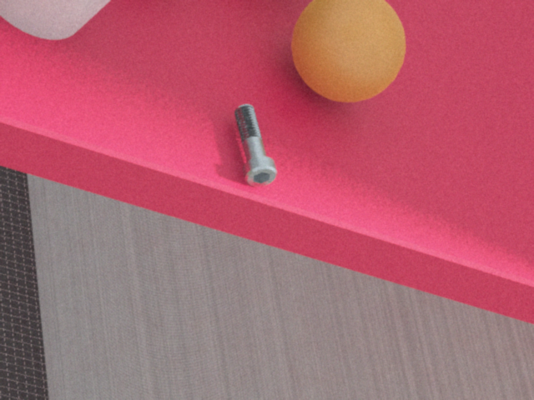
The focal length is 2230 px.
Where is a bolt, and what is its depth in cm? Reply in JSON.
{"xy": [254, 148], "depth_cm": 104.5}
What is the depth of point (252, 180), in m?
1.041
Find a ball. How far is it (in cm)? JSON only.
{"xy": [348, 47], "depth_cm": 108.2}
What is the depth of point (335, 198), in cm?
107.7
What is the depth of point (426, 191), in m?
1.124
